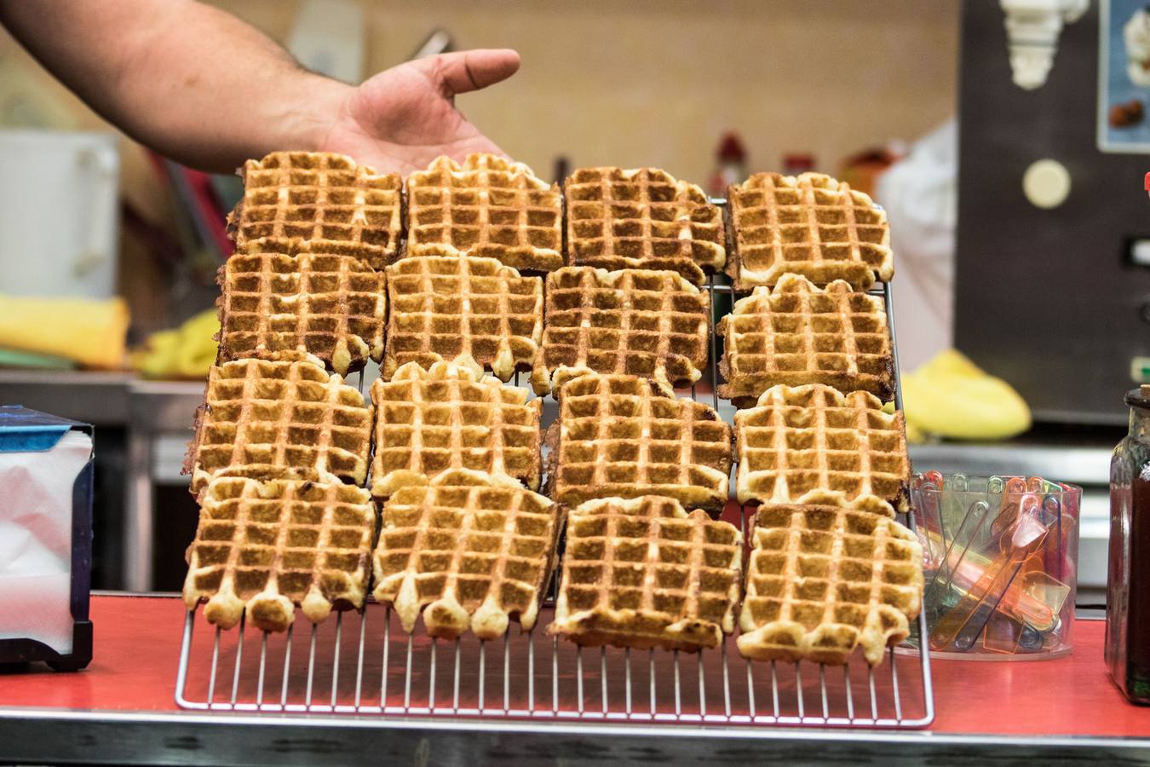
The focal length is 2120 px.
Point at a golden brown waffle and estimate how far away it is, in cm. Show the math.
Location: (646, 576)
Edges: (564, 573), (741, 579)
Size in pixels = √((741 - 564)² + (579 - 573)²) = 177 px
Real size ≈ 10.3 cm
Distance = focal length · real size / size in pixels = 2120 · 10.3 / 177 = 123.4 cm
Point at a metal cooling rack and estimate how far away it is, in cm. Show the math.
Location: (544, 658)
Edges: (176, 681), (923, 652)
Size in pixels = √((923 - 176)² + (681 - 652)²) = 748 px
Real size ≈ 44.4 cm
Distance = focal length · real size / size in pixels = 2120 · 44.4 / 748 = 125.8 cm
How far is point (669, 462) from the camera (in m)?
1.30
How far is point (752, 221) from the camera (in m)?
1.43
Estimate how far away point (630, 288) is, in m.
1.39
